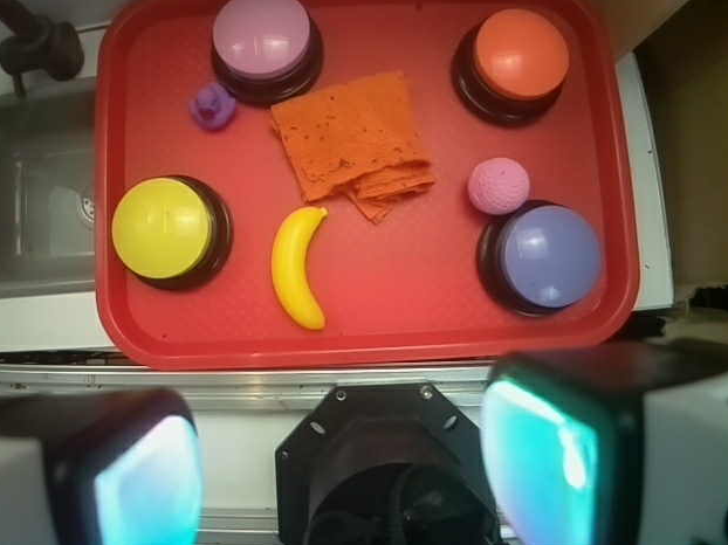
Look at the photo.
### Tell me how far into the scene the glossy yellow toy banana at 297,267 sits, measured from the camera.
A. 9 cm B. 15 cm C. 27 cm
C

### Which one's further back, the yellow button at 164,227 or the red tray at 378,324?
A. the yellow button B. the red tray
B

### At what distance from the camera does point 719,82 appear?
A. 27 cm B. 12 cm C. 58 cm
A

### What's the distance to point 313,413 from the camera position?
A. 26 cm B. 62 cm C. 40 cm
A

